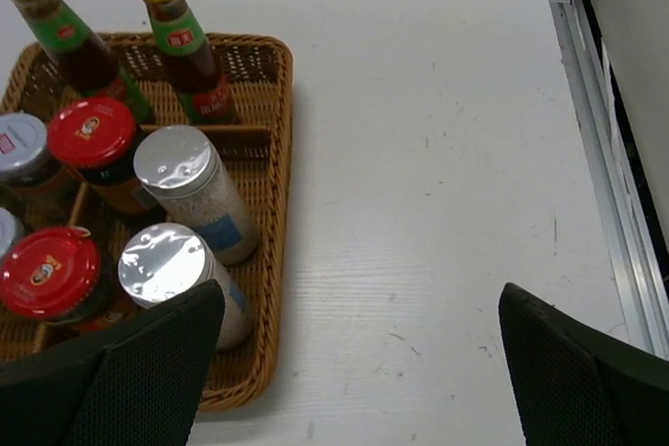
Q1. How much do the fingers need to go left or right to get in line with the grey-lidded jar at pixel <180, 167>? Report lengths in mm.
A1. left by 138 mm

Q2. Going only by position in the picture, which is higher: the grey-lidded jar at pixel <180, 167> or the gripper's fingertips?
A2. the grey-lidded jar at pixel <180, 167>

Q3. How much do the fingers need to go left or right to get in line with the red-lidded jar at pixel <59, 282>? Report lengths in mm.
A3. left by 211 mm

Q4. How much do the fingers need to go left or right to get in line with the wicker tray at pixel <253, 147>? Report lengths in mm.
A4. left by 130 mm

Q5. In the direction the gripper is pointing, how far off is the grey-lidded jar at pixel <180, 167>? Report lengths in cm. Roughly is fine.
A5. approximately 17 cm

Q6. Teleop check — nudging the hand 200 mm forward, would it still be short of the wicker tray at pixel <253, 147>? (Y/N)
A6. Y

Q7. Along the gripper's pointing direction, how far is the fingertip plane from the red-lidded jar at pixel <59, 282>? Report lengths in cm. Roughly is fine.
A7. approximately 9 cm

